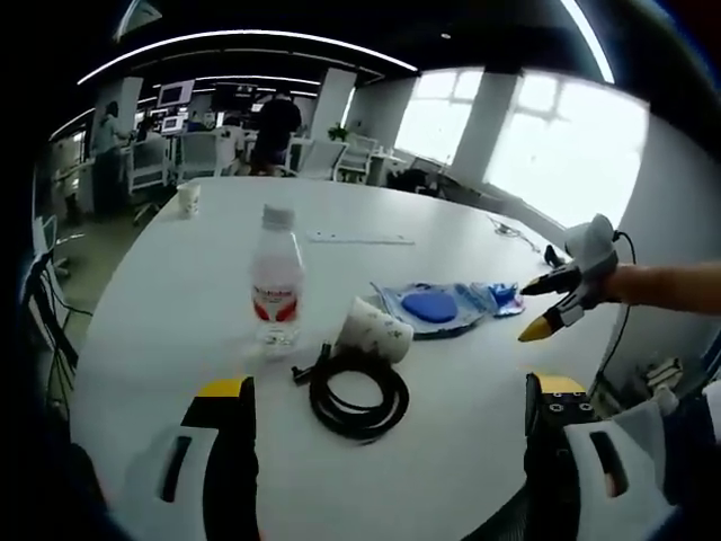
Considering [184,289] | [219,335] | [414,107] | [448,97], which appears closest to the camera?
[219,335]

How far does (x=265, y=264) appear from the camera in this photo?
19.3 cm

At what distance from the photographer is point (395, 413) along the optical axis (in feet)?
0.770

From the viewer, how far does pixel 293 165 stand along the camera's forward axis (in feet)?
8.884

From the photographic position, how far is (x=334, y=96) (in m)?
4.253

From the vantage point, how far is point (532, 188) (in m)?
2.111

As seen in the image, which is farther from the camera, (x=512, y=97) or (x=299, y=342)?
(x=512, y=97)

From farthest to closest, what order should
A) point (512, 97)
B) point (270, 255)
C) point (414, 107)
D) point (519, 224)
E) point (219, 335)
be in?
point (414, 107) → point (512, 97) → point (519, 224) → point (219, 335) → point (270, 255)

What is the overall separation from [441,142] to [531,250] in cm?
293.3

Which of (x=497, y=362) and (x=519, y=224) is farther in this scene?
(x=519, y=224)

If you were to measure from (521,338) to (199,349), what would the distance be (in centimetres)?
41.6

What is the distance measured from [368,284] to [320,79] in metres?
6.168

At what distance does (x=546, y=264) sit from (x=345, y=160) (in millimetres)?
2886

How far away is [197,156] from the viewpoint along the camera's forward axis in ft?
4.948

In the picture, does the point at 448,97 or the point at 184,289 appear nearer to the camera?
the point at 184,289

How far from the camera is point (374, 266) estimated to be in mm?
496

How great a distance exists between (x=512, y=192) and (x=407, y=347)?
275.5 centimetres

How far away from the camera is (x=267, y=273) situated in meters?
0.195

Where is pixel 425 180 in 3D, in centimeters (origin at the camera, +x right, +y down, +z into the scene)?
(51.6, -115.6, 265.5)

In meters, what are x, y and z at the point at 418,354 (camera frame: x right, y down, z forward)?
(0.052, 0.110, 0.327)

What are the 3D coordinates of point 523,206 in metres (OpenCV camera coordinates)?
(1.544, -0.776, 2.201)

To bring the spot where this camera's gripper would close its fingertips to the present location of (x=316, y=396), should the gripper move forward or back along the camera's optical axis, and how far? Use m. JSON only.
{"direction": "forward", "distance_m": 0.096}

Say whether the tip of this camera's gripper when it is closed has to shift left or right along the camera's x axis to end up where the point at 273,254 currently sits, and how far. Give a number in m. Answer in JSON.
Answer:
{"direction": "left", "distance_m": 0.092}

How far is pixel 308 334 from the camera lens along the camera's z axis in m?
0.304

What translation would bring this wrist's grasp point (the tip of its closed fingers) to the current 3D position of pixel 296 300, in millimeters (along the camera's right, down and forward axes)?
(-82, -28, 101)

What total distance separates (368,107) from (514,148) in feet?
13.854

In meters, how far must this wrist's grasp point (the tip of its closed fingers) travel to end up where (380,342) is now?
0.144
